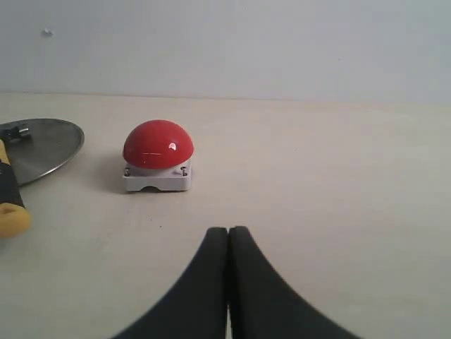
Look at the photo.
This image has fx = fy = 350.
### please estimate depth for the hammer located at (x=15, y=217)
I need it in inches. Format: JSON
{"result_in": 13.3}

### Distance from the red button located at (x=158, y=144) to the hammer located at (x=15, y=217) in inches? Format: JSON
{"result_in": 6.3}

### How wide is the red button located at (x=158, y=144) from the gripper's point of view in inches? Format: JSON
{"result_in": 3.2}

